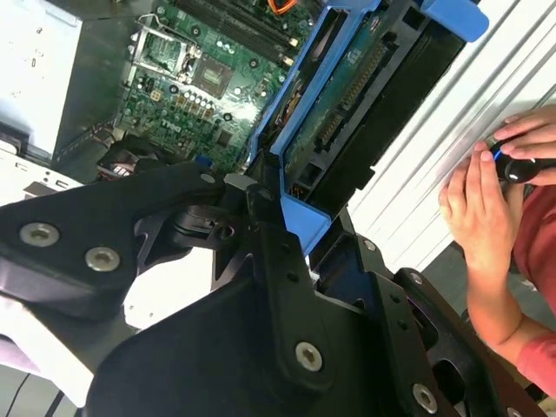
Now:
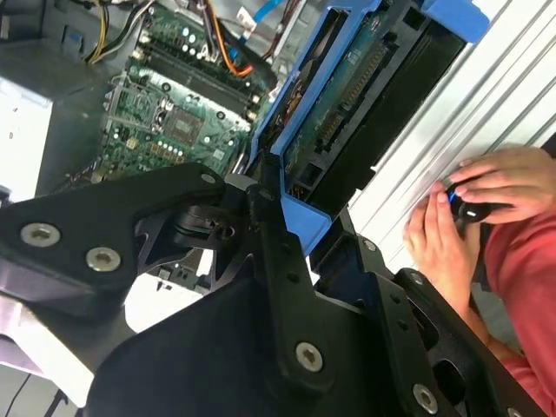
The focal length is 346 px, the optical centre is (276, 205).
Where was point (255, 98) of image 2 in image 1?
[293, 42]
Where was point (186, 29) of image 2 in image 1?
out of view
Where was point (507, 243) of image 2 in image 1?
[540, 217]
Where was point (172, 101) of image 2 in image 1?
[201, 47]
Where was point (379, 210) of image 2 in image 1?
[415, 173]
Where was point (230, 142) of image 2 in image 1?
[263, 94]
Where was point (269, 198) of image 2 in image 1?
on the gripper
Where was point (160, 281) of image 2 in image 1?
hidden
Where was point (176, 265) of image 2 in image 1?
hidden
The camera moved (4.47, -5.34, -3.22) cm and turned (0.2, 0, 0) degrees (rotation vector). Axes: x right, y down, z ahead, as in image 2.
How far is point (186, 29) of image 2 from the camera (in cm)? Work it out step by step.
Match in image 1: out of view, so can't triangulate
Depth: about 39.3 cm
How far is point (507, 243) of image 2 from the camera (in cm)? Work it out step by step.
Match in image 1: (540, 217)
Lens distortion: small
With the camera's turn undone = (540, 217) rotated by (-0.2, 0, 0) degrees = (540, 218)
Parallax in x = 540 - 507 = 33 px
Pixels from centre = 540 - 276 = 264 px
Depth = (focal length * move right - pixels from centre * move ahead) / parallax = (346 * 4.47 - 264 * (-3.22)) / 33 = (1546.62 - (-850.08)) / 33 = 2396.7 / 33 = 72.6 cm
